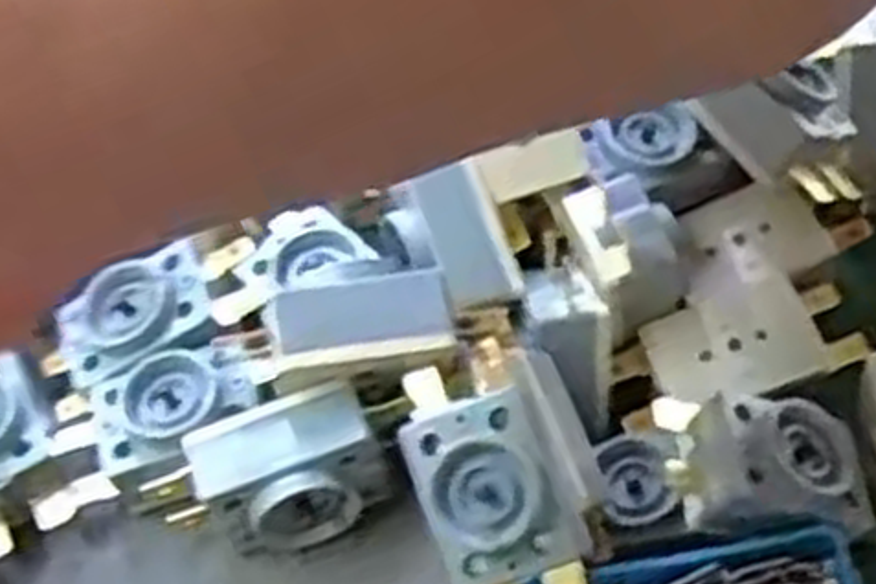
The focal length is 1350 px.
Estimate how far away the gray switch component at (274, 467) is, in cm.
28.8
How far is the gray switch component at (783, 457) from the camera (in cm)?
29.3
